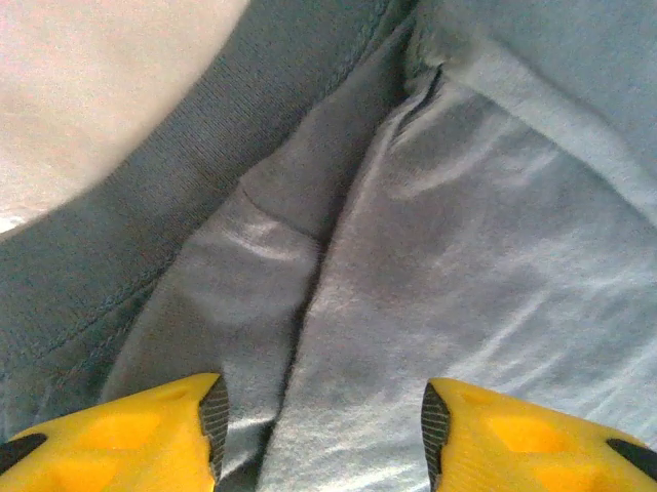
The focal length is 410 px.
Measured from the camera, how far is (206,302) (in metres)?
0.093

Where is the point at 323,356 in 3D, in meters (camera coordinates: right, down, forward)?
(0.001, 0.028, 0.108)

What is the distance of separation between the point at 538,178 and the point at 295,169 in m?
0.077

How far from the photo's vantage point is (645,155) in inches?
5.25

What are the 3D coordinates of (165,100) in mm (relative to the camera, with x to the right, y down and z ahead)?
(-33, -31, 84)

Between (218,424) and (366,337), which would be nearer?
(218,424)

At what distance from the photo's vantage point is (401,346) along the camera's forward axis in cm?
11.7

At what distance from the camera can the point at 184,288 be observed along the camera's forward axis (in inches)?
3.58

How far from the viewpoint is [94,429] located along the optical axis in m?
0.068

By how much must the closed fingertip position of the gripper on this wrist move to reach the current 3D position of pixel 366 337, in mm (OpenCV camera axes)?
(12, -10, 18)

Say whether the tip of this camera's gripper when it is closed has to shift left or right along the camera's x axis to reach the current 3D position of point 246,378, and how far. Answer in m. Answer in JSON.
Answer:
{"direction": "left", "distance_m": 0.019}

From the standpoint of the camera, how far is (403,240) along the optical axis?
10.9cm

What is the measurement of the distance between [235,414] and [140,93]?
0.078m

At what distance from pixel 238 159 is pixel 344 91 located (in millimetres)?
29

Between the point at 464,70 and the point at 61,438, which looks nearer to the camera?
the point at 61,438

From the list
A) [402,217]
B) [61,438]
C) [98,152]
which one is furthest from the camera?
[402,217]

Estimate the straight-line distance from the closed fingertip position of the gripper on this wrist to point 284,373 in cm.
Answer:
1.5

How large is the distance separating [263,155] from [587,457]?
0.273 ft

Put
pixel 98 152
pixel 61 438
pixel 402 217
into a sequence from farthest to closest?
pixel 402 217 → pixel 98 152 → pixel 61 438

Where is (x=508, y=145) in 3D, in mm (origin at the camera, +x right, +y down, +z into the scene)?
(52, -29, 111)

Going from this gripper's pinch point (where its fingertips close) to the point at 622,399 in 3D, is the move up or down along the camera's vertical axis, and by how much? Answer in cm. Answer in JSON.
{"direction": "down", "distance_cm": 3.6}

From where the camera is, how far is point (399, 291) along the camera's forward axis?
11.3cm

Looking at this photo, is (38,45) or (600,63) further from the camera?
(600,63)

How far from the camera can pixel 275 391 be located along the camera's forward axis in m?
0.105

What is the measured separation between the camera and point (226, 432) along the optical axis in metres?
0.095

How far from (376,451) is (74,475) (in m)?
0.094
